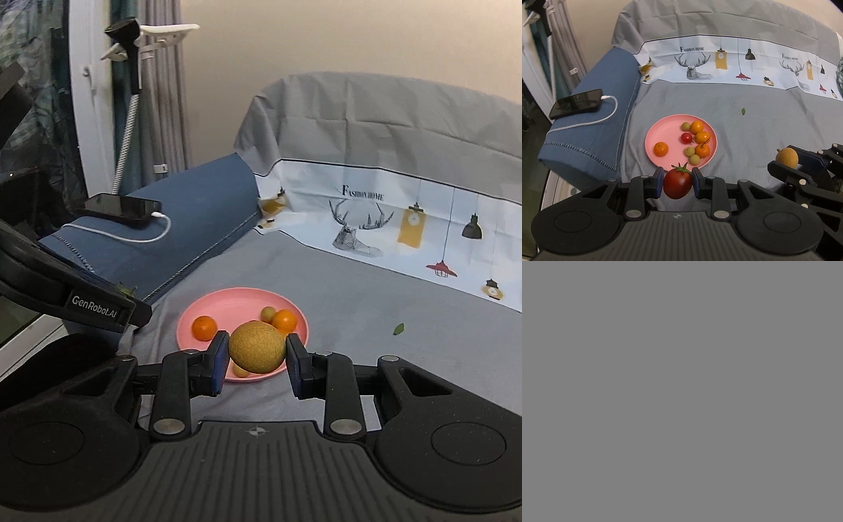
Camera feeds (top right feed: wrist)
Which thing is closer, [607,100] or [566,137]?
[566,137]

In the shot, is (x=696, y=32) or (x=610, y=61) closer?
(x=610, y=61)

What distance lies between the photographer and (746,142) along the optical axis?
1.362 ft

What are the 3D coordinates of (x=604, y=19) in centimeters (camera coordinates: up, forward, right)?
(72.0, 64.0, -46.4)

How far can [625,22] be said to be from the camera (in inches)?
20.90

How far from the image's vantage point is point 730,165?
37.4 centimetres

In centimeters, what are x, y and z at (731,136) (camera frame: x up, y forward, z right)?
(-0.4, 43.4, 16.0)

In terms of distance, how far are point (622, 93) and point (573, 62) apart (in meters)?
0.60

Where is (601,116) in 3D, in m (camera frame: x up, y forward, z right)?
(0.045, 0.323, -0.186)

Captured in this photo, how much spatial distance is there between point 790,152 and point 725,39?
0.71m

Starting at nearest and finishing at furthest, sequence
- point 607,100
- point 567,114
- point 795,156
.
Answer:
point 795,156
point 567,114
point 607,100

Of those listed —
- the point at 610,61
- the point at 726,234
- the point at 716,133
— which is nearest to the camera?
the point at 726,234

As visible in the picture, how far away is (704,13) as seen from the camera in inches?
21.01

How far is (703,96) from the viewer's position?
0.56 metres

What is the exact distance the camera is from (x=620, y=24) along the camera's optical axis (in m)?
0.54

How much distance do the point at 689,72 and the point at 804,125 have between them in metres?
0.56

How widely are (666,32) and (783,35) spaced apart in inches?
26.62

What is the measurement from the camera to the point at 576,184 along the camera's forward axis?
0.30 m

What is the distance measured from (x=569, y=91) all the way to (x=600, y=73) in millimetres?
473

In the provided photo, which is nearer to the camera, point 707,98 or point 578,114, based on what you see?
point 578,114

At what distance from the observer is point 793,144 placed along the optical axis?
391mm

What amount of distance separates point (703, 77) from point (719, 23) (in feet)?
1.00

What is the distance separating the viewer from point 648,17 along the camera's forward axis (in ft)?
1.78
